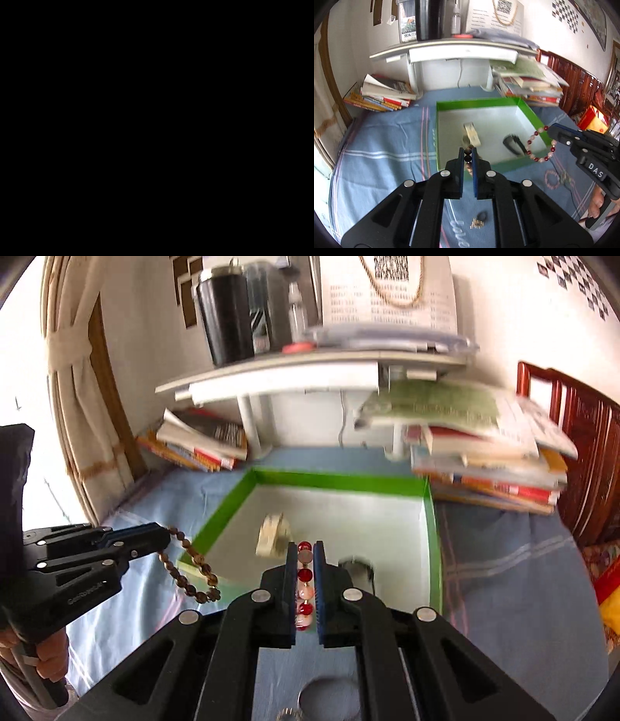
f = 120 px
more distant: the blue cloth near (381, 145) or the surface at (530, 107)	the surface at (530, 107)
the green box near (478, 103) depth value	34.8 cm
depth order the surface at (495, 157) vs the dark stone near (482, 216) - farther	the surface at (495, 157)
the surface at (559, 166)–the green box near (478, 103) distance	31.9 cm
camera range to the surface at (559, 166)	24.8 cm
